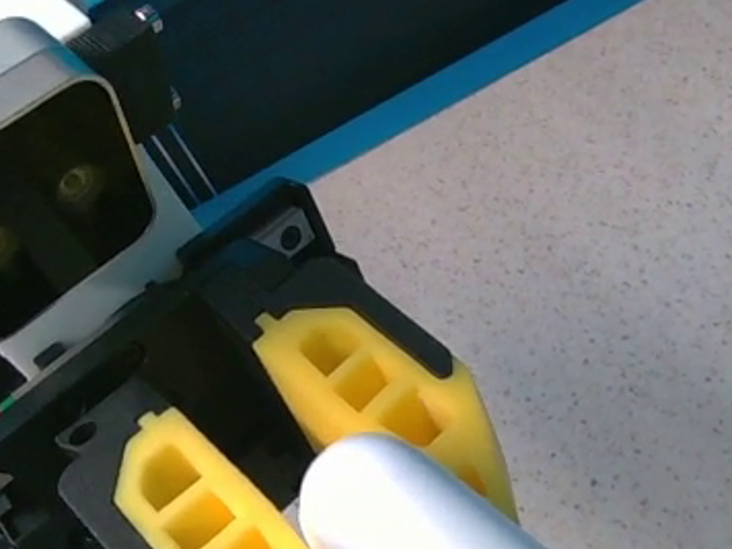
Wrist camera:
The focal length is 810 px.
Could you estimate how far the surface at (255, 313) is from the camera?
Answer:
16.0 centimeters
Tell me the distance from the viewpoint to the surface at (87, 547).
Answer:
17.4 centimeters
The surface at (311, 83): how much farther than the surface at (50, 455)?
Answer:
59.3 centimeters
